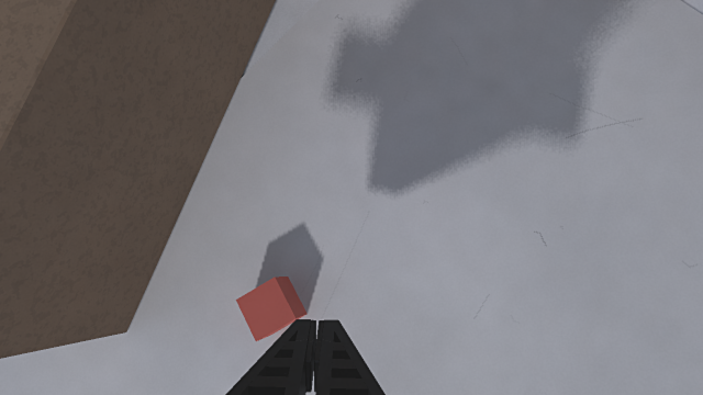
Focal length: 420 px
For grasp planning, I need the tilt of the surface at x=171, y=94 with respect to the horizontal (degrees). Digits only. 90
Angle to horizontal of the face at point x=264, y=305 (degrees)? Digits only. 0
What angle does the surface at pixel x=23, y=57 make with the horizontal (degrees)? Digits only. 0
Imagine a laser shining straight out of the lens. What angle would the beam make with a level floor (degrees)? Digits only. 77
